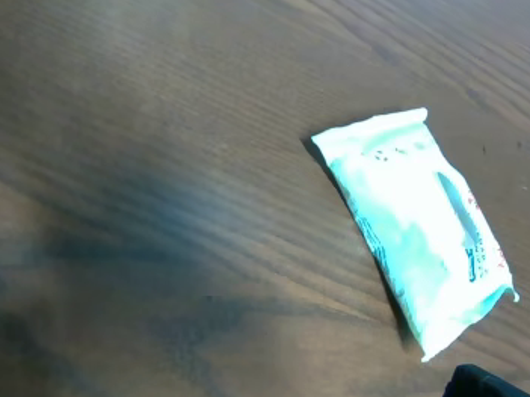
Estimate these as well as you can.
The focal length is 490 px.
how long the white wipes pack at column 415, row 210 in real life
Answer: close to 12.0cm
